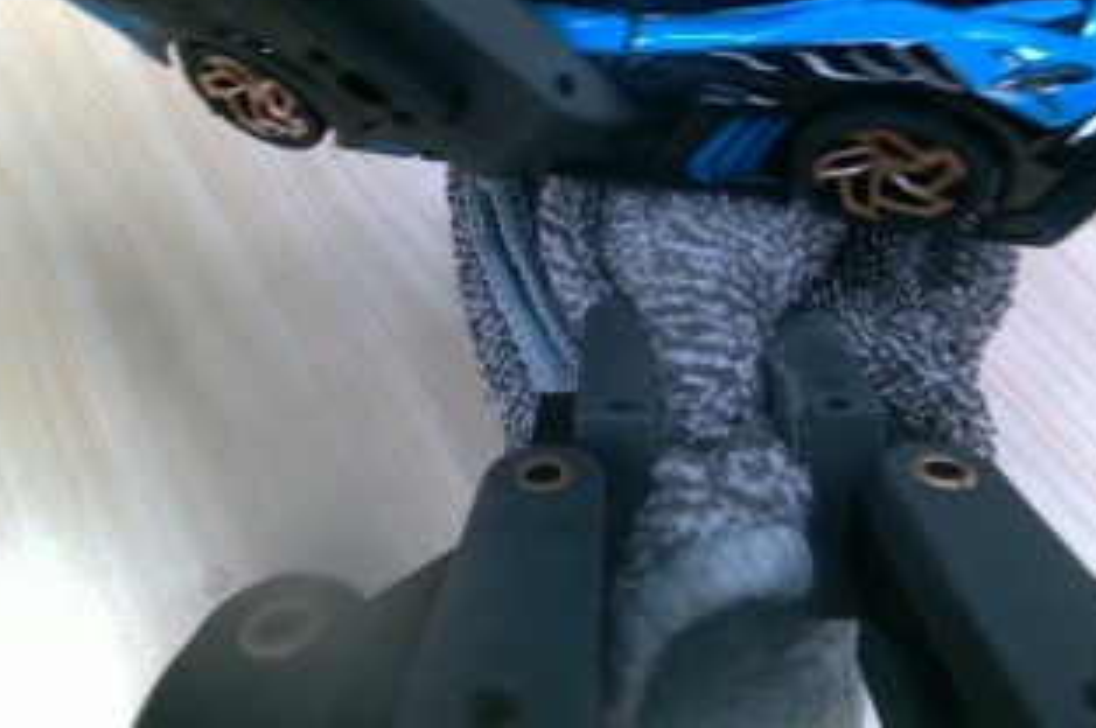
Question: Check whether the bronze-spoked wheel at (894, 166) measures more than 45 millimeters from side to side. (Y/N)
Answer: N

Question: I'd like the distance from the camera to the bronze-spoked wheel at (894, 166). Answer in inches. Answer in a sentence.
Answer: The camera sees the bronze-spoked wheel at (894, 166) at a depth of 3.4 inches.

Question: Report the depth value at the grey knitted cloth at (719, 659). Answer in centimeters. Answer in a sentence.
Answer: The depth of the grey knitted cloth at (719, 659) is 7.7 centimeters.

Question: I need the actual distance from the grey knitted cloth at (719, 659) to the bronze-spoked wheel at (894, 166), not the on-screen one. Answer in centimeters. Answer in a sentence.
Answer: The direct distance between the grey knitted cloth at (719, 659) and the bronze-spoked wheel at (894, 166) works out to 5.7 centimeters.

